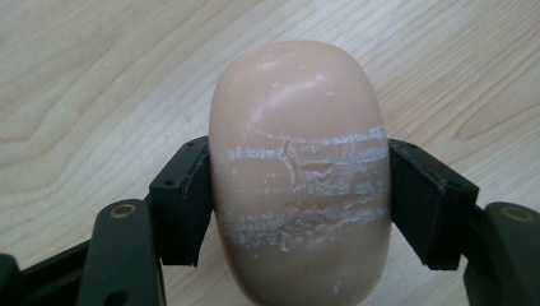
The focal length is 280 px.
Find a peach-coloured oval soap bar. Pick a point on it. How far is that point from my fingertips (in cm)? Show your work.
Where the fingertips would meet: pixel (294, 158), depth ≈ 11.2 cm
Peach-coloured oval soap bar: pixel (298, 145), depth ≈ 6.8 cm
Ahead = object depth − fingertip depth = 6.8 − 11.2 = -4.4 cm
Right of the fingertips ≈ -0.3 cm
Down from the fingertips ≈ -0.4 cm
Straight-line distance = √(ahead² + right² + down²) = √((-4.4)² + (-0.3)² + (-0.4)²) = 4.4 cm
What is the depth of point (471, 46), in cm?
13.3
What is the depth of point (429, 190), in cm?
6.8
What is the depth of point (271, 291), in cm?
7.4
